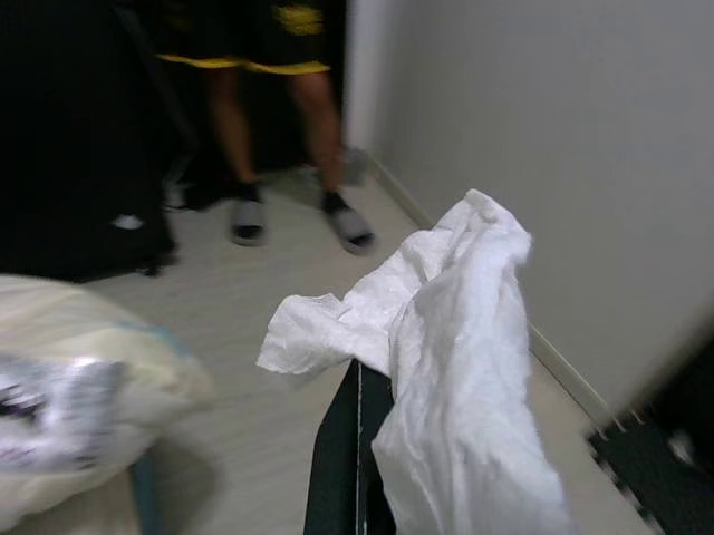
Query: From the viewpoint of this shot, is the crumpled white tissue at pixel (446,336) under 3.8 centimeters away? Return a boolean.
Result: false
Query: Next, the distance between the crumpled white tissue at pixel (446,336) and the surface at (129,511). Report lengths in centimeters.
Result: 65.7 centimeters
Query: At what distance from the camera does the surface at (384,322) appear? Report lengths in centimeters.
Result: 10.5 centimeters
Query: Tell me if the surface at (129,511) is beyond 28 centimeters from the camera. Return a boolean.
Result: true
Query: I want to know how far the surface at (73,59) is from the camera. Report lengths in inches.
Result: 36.1 inches
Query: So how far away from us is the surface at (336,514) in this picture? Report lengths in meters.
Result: 0.067 meters
